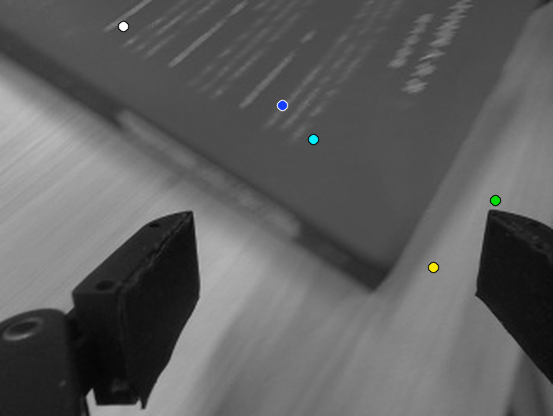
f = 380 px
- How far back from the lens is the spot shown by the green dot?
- 0.167 m
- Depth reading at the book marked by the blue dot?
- 0.152 m
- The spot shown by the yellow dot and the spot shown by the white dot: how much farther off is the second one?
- 0.024 m
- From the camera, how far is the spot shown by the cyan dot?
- 0.145 m
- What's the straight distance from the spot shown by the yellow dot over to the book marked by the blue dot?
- 0.090 m
